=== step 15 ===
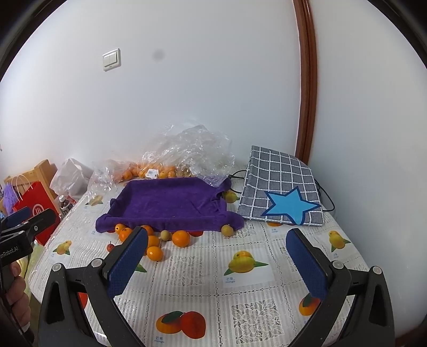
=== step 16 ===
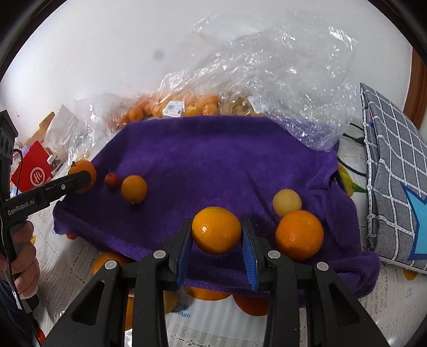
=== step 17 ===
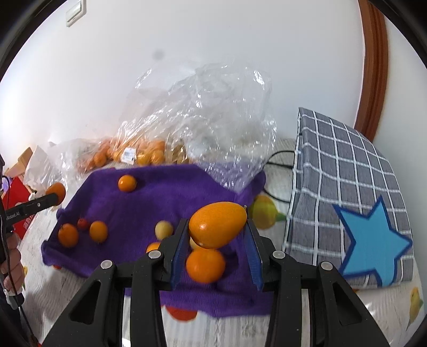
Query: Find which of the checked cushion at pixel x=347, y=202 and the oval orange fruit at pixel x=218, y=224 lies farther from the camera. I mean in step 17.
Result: checked cushion
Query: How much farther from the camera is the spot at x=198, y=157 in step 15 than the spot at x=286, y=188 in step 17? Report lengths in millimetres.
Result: 327
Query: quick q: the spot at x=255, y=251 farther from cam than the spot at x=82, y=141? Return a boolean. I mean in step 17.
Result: false
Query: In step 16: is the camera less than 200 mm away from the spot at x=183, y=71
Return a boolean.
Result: false
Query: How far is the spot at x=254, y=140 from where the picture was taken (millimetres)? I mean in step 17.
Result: 234
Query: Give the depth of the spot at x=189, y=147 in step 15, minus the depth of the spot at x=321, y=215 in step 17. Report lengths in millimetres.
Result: 428
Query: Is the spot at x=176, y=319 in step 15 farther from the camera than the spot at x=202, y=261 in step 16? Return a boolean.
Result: true
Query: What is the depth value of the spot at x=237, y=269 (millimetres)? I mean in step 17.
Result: 158
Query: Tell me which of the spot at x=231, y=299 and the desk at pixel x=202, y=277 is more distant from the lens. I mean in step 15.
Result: desk at pixel x=202, y=277
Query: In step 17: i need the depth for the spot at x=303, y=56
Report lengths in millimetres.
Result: 261
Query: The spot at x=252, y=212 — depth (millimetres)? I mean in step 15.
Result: 406
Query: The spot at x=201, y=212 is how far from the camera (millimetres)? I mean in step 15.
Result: 442
